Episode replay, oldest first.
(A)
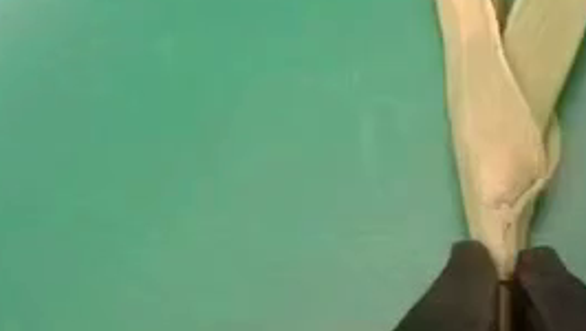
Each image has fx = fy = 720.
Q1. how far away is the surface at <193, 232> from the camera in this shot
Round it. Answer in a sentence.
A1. Relative to the camera, the surface at <193, 232> sits at a depth of 5 inches.

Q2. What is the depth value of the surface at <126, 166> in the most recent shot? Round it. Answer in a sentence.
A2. The depth of the surface at <126, 166> in the most recent shot is 5 inches.

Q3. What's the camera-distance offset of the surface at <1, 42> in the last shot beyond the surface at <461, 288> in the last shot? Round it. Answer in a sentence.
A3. The camera's distance to the surface at <1, 42> in the last shot is greater than its distance to the surface at <461, 288> in the last shot by 2 inches.

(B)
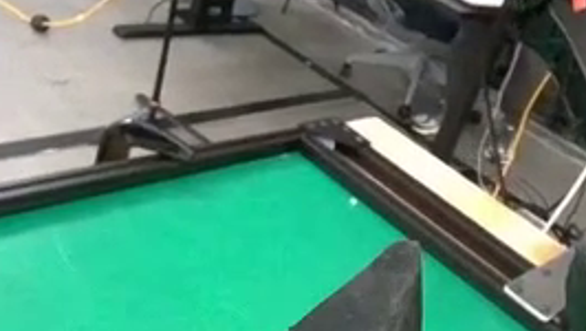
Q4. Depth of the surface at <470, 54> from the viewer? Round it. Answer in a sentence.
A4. The depth of the surface at <470, 54> is 92 inches.

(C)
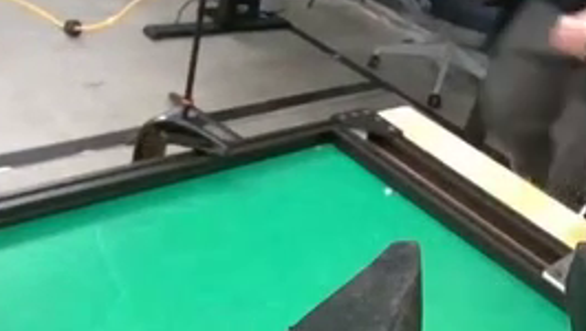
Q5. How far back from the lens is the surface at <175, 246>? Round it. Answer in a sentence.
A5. The camera is separated from the surface at <175, 246> by 24 inches.

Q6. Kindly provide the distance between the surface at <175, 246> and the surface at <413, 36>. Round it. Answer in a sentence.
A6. The distance separating the surface at <175, 246> and the surface at <413, 36> is roughly 129 inches.

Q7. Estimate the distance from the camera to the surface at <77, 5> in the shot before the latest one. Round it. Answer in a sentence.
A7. By my estimate, the surface at <77, 5> in the shot before the latest one is 132 inches from the camera.

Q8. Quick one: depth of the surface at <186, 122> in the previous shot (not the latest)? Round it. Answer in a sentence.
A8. The surface at <186, 122> in the previous shot (not the latest) sits 106 inches from the camera.

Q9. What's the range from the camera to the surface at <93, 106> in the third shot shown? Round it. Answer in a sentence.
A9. The surface at <93, 106> in the third shot shown appears at a camera distance of 102 inches.

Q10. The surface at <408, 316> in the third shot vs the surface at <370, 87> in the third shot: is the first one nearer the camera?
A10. Yes.

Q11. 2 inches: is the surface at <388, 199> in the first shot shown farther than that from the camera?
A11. Yes.

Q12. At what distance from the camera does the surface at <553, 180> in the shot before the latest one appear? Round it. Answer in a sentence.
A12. Measured from the camera, the surface at <553, 180> in the shot before the latest one is 120 inches away.

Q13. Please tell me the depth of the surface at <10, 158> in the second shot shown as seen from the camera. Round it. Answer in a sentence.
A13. The surface at <10, 158> in the second shot shown sits 87 inches from the camera.

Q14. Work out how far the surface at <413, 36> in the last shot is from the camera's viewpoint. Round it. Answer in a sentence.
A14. The distance between the lens and the surface at <413, 36> in the last shot is 146 inches.

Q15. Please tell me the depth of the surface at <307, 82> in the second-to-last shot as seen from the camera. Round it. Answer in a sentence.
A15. The surface at <307, 82> in the second-to-last shot has a depth from the camera of 130 inches.

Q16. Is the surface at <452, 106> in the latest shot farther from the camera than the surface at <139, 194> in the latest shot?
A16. Yes.

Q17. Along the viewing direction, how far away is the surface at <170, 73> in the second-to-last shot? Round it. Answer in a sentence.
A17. The camera is separated from the surface at <170, 73> in the second-to-last shot by 118 inches.

